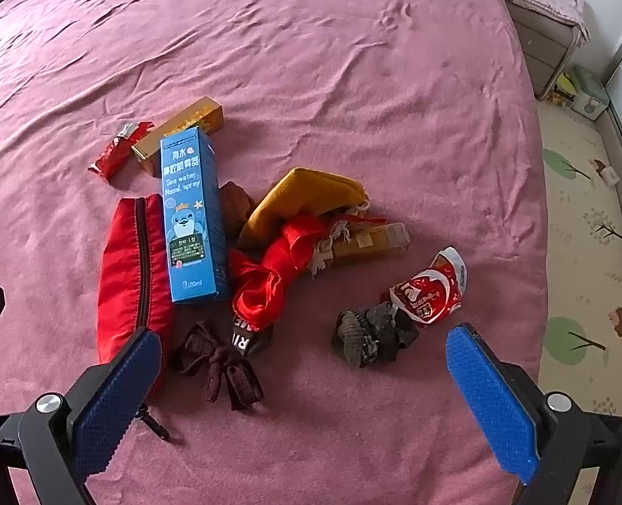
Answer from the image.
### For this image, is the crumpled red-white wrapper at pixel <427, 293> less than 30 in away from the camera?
yes

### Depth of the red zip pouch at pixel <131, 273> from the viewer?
~12.7 in

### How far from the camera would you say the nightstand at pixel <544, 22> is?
~42.1 in

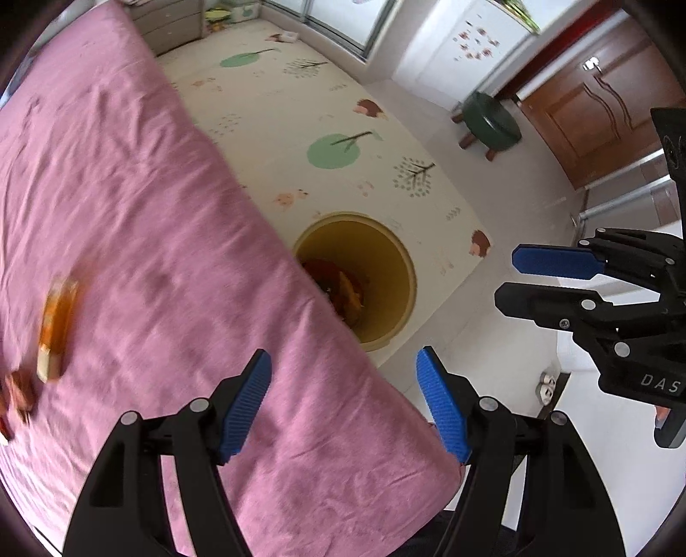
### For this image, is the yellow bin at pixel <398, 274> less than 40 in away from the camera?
yes

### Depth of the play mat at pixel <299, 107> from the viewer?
~34.5 in

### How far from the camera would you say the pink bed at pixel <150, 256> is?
~8.3 in

